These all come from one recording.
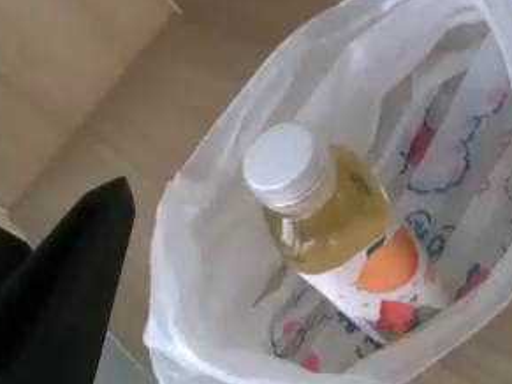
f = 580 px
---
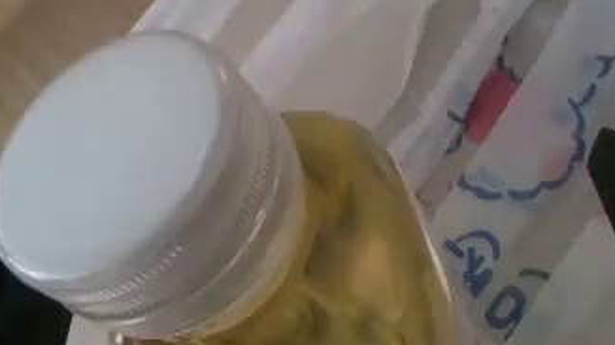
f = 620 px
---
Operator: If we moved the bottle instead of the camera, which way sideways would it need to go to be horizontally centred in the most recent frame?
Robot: Right
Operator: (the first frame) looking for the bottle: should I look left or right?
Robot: Right
